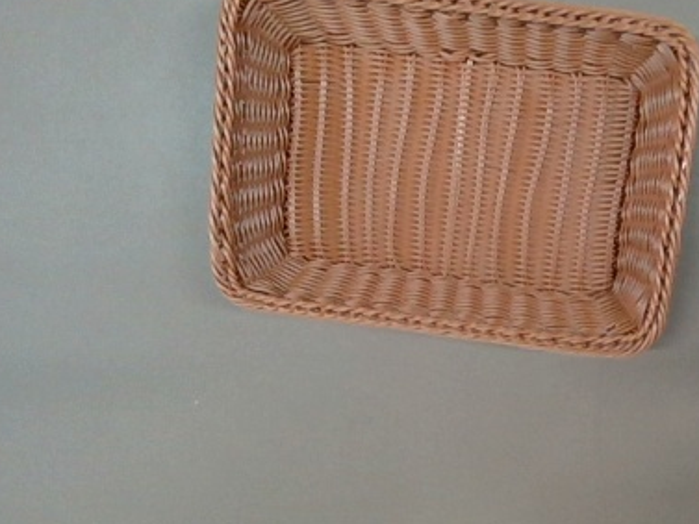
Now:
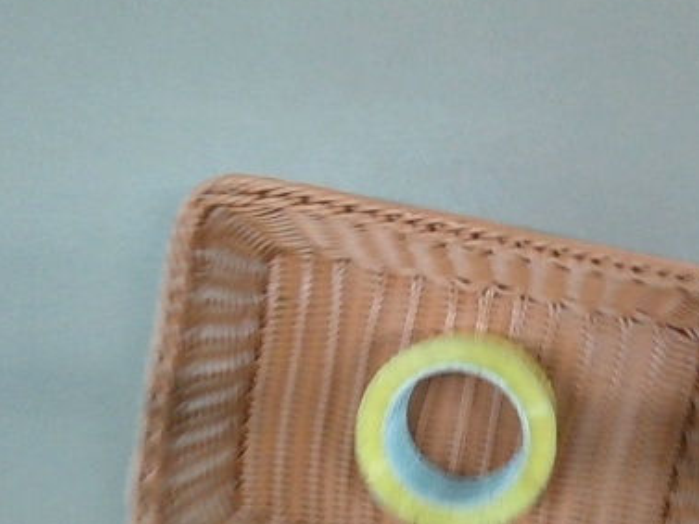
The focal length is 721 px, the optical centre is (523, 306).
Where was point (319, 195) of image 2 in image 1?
out of view
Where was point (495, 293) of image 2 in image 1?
[474, 62]
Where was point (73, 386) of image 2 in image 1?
[145, 170]
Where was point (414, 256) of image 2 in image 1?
[407, 31]
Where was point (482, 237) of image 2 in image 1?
[460, 3]
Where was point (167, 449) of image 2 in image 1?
[231, 199]
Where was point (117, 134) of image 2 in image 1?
out of view
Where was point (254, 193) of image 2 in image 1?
out of view
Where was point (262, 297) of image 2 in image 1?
[289, 82]
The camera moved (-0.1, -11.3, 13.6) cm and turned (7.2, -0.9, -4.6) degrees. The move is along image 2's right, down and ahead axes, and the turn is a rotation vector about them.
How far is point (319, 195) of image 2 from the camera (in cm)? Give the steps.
In image 1: out of view, so can't triangulate
Estimated depth ≈ 39.0 cm
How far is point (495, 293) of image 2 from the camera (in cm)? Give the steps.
In image 1: (474, 62)
Lens distortion: small
Without the rotation = (474, 62) rotated by (-7.2, 0.9, 4.6) degrees = (502, 157)
Parallax in y = 157 − 293 = -136 px
Pixels from centre = 157 − 306 = -149 px
Depth = (focal length × move down − pixels from centre × move ahead) / parallax = (721 × (-11.3) − (-149) × 13.6) / (-136) = (-8147.3 − (-2026.4)) / (-136) = -6120.9 / (-136) = 45.0 cm
